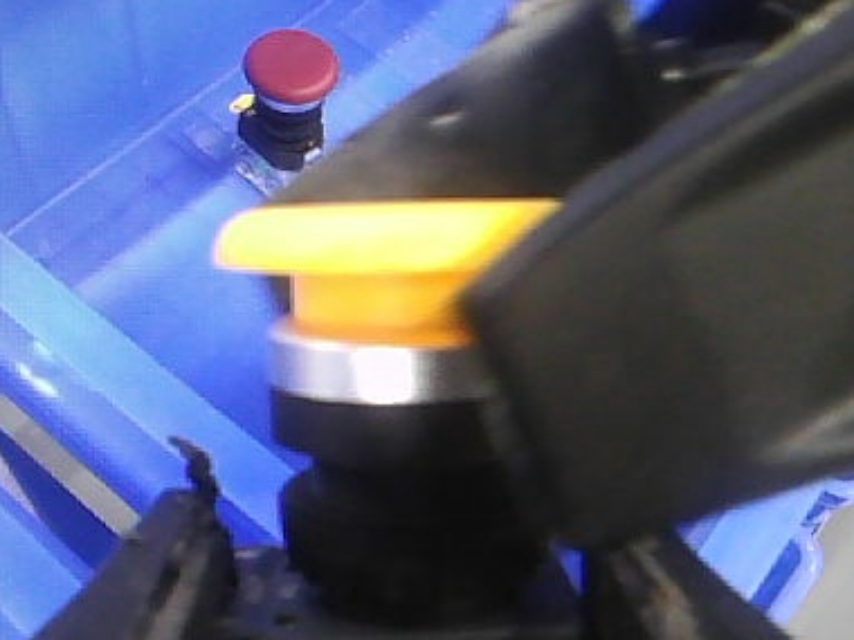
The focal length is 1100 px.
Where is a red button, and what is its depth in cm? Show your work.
Position in the image: (291, 66)
Edge pixels: (243, 67), (338, 67)
Size in the image = 338 - 243 = 95 px
Physical size ~ 3.8 cm
Distance = focal length * physical size / size in the image = 1100 * 3.8 / 95 = 44.0 cm
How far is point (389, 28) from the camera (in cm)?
56.2
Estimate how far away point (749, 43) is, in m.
0.161
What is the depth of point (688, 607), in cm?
9.6
